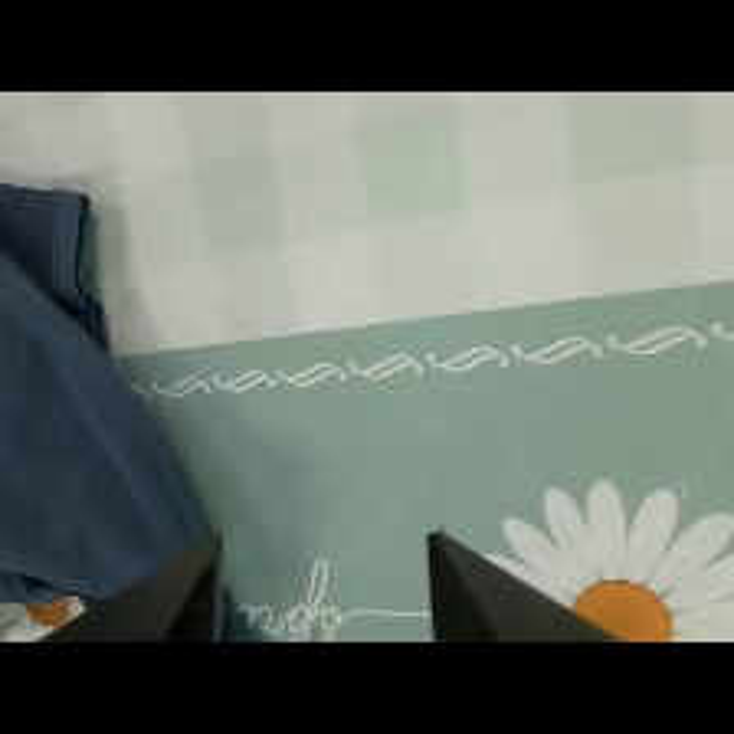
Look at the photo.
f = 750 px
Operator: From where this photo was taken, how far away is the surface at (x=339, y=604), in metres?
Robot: The depth is 0.361 m.
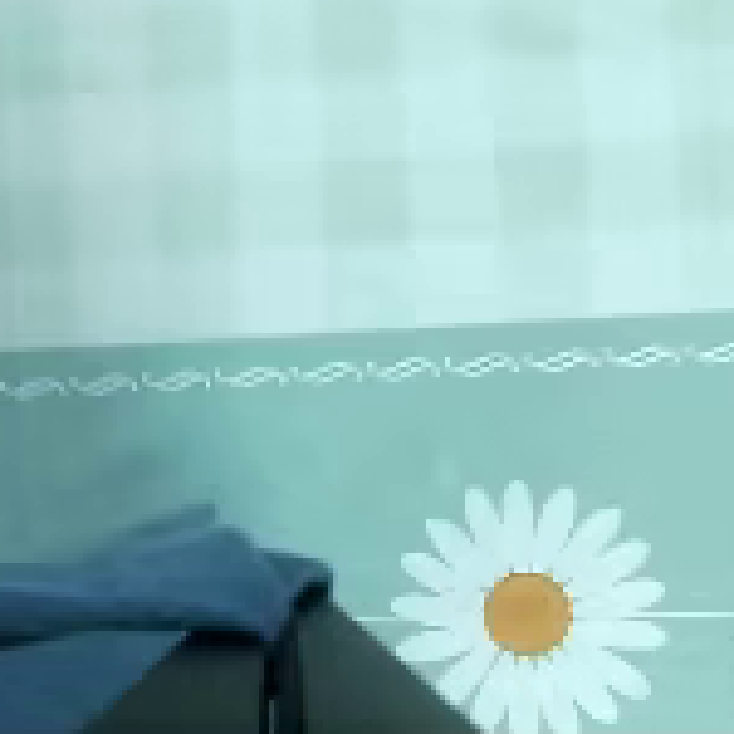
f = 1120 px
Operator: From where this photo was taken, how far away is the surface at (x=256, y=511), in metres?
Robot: The depth is 0.518 m.
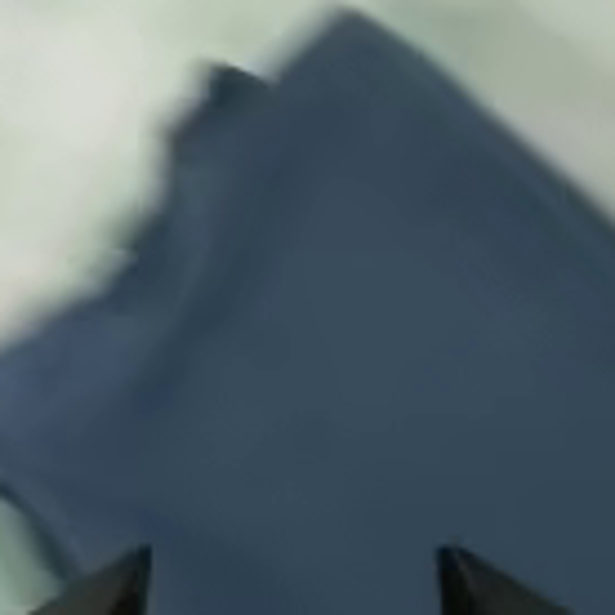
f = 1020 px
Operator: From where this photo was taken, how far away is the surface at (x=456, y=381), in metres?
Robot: The depth is 0.267 m.
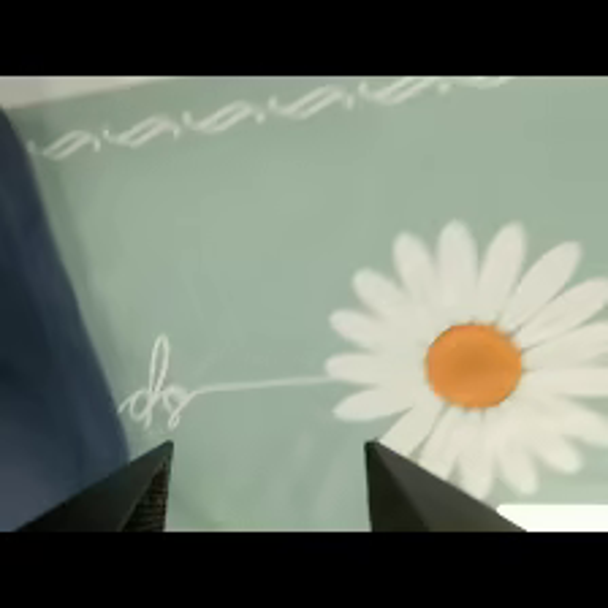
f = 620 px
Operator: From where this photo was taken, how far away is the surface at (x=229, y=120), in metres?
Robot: The depth is 0.253 m.
